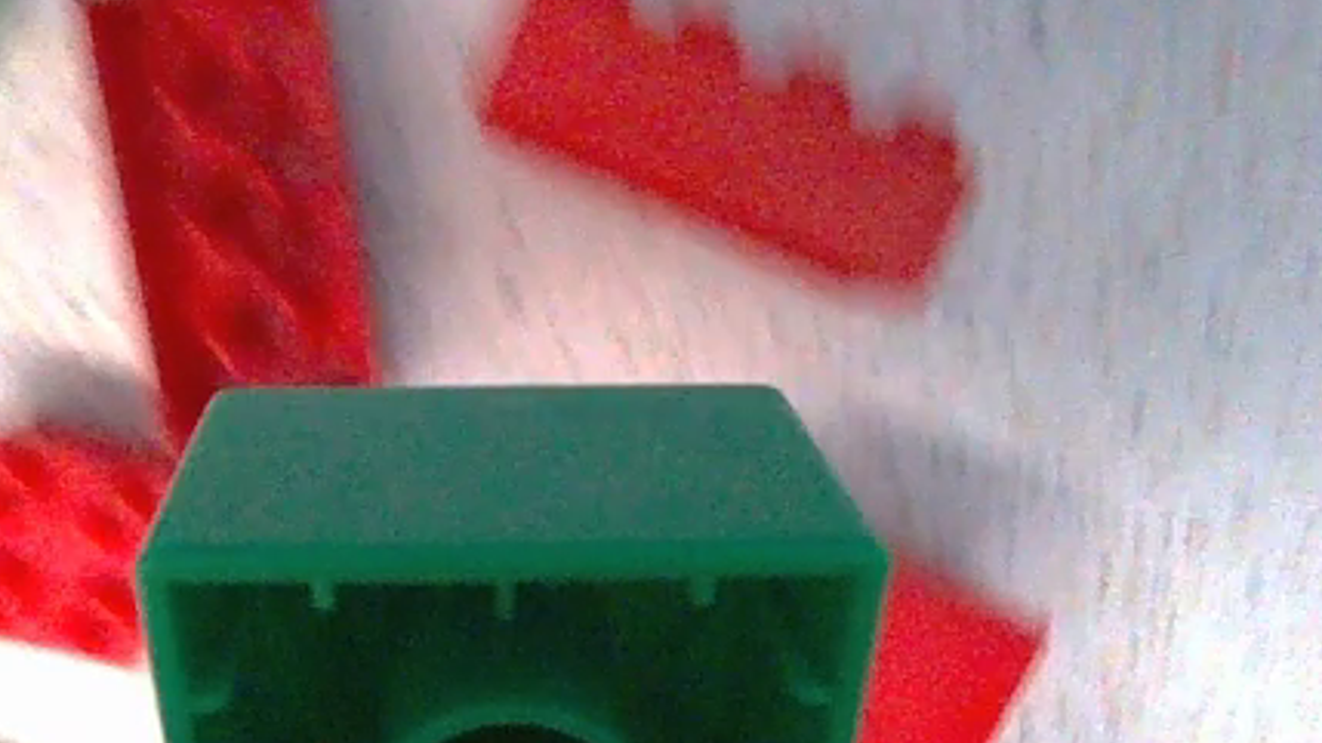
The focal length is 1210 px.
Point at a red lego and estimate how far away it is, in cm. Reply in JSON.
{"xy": [670, 115], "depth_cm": 15.2}
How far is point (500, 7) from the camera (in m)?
0.177
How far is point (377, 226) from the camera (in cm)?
18.4
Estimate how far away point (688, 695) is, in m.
0.074
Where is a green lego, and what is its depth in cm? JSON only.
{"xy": [513, 661], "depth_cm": 6.3}
